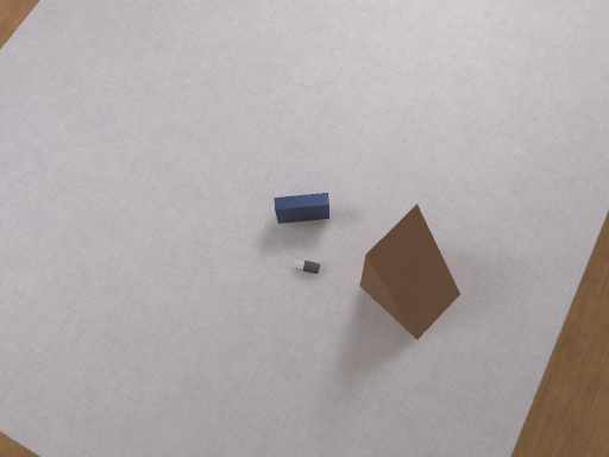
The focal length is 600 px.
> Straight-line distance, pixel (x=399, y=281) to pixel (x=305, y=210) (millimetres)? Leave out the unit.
189
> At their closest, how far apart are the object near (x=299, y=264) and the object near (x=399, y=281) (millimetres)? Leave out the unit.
67
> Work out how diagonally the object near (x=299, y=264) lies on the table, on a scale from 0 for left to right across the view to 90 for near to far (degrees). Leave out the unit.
12
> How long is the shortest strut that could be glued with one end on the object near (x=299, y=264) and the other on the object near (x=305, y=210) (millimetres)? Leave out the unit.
66
